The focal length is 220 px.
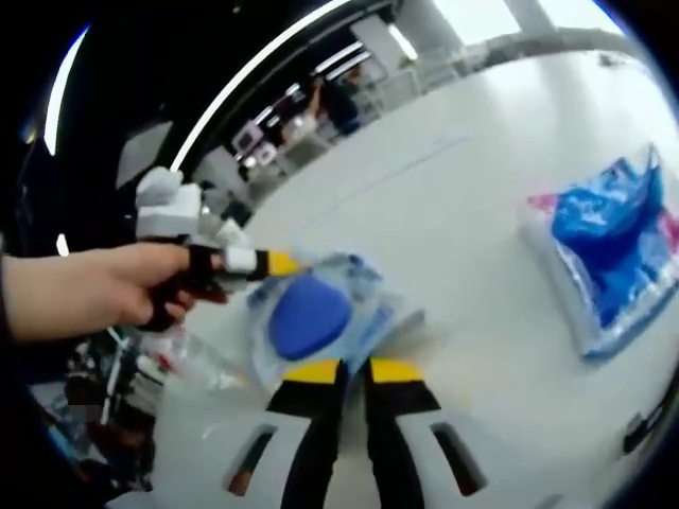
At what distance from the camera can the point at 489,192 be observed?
0.517 ft

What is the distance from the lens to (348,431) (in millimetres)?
102

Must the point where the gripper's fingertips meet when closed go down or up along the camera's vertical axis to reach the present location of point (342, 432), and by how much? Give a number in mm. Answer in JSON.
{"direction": "down", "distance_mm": 45}

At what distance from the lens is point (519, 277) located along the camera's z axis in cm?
10.1

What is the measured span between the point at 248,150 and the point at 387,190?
134.17 inches

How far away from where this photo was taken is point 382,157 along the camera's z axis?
1.222 feet

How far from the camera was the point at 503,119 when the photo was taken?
0.707 feet

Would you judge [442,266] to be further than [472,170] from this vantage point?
No

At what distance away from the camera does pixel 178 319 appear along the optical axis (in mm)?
166

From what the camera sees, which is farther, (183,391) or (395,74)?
(395,74)

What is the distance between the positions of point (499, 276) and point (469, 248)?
3.3 cm

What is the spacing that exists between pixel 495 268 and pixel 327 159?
706 mm

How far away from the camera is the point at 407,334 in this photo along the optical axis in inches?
4.86

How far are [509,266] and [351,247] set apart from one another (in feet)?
0.508

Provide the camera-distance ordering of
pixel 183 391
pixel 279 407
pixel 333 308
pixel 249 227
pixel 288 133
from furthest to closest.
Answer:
pixel 288 133
pixel 249 227
pixel 183 391
pixel 333 308
pixel 279 407

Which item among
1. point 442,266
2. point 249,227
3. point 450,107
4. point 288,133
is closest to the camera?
point 442,266

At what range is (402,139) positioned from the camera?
385 millimetres

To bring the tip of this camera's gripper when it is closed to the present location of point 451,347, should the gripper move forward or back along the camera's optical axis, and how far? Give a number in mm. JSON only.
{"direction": "back", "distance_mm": 23}

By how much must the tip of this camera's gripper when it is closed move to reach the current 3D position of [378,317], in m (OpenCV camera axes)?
(0.006, -0.021, 0.002)

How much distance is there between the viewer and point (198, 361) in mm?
186

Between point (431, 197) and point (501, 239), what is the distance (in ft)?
0.310

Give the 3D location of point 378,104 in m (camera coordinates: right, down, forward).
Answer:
(0.355, -1.925, 2.304)

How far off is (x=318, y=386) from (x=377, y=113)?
9.569 ft

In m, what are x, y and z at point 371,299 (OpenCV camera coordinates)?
(0.015, 0.027, 0.149)

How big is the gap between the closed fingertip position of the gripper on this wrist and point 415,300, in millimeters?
44

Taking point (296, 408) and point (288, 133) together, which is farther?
point (288, 133)

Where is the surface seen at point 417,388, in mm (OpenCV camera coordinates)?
(28, 53, 78)
